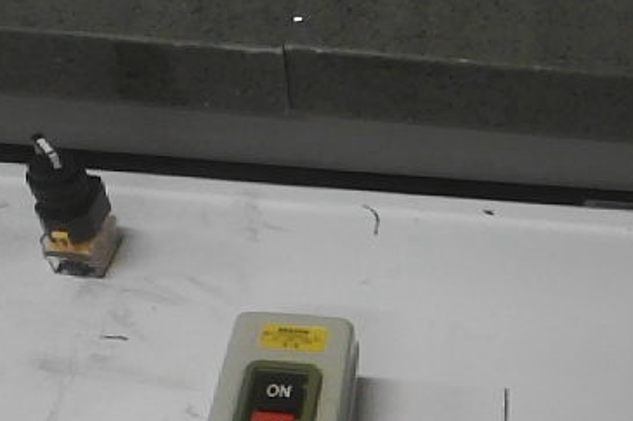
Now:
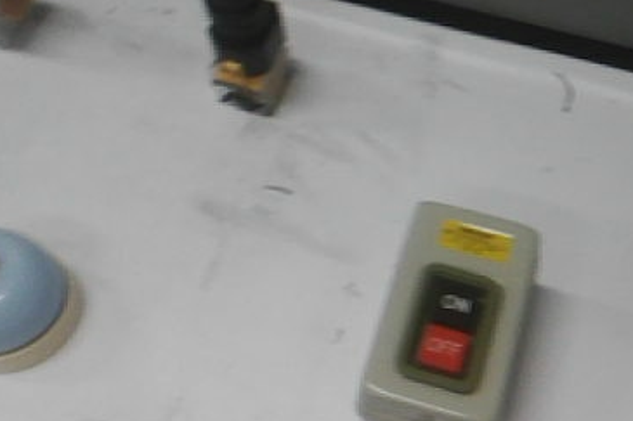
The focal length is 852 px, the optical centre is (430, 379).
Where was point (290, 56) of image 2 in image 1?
[119, 224]
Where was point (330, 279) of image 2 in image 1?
[170, 405]
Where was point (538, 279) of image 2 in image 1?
[362, 370]
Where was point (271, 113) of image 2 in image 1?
[104, 274]
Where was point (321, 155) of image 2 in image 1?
[154, 301]
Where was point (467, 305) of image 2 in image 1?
[289, 390]
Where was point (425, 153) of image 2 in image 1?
[251, 285]
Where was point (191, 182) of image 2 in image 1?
[29, 343]
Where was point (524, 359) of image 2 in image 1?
out of view
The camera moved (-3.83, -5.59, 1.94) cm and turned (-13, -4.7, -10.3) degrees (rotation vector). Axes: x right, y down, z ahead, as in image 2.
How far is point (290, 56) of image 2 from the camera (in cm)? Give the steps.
In image 1: (119, 224)
Lens distortion: small
With the camera's turn undone = (119, 224) rotated by (13, 4.7, 10.3) degrees = (227, -32)
Parallax in y = -32 - 56 = -88 px
Pixels from centre = -32 - 379 = -411 px
Depth = (focal length * move down - pixels from centre * move ahead) / parallax = (852 * (-5.59) - (-411) * 1.94) / (-88) = (-4762.68 - (-797.34)) / (-88) = -3965.34 / (-88) = 45.1 cm
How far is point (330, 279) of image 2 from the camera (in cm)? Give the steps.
In image 1: (170, 405)
Lens distortion: small
With the camera's turn undone = (170, 405) rotated by (13, 4.7, 10.3) degrees = (256, 171)
Parallax in y = 171 - 279 = -108 px
Pixels from centre = 171 - 379 = -208 px
Depth = (focal length * move down - pixels from centre * move ahead) / parallax = (852 * (-5.59) - (-208) * 1.94) / (-108) = (-4762.68 - (-403.52)) / (-108) = -4359.16 / (-108) = 40.4 cm
